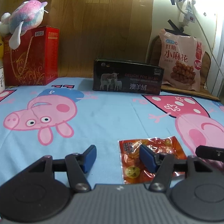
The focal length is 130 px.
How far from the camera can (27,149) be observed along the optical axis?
14.5 cm

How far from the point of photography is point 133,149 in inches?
6.55

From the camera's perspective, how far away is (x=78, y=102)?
0.903 ft

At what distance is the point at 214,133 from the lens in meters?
0.212

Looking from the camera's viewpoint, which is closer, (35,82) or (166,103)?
(166,103)

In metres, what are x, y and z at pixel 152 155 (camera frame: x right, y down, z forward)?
(0.038, 0.042, 0.115)

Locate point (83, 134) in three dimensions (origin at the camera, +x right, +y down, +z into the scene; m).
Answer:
(-0.043, 0.034, 0.187)

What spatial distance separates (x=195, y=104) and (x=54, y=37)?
0.518 metres

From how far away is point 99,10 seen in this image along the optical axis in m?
0.370

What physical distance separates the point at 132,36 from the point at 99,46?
0.136 m

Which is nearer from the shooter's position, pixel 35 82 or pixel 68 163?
pixel 68 163

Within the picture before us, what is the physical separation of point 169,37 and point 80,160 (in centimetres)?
52.1

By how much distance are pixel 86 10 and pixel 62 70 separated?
26.6 cm

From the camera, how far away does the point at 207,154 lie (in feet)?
0.429

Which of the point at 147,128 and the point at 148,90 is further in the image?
the point at 148,90

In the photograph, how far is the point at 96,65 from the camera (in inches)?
12.52

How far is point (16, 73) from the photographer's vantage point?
34.9cm

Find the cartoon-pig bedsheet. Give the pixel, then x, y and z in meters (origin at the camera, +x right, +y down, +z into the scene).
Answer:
(110,117), at (-0.004, 0.010, 0.234)
